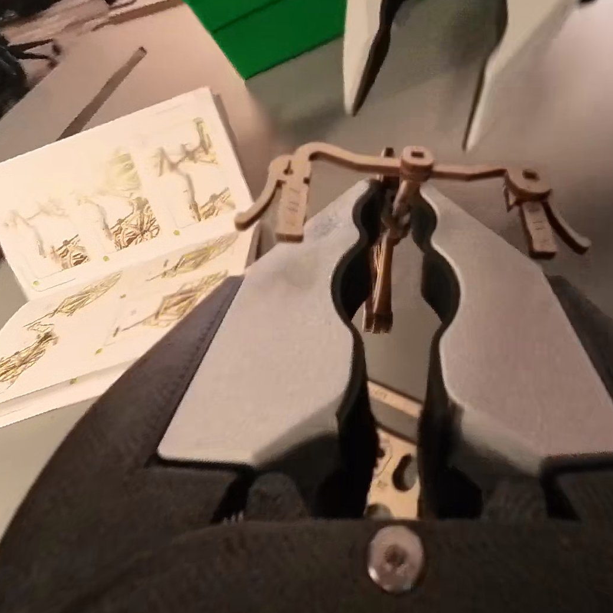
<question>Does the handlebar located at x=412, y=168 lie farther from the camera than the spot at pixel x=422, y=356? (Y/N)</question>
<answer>N</answer>
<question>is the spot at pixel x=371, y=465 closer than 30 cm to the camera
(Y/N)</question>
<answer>Y</answer>
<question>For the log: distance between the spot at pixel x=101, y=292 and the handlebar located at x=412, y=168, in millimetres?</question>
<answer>About 245 mm</answer>
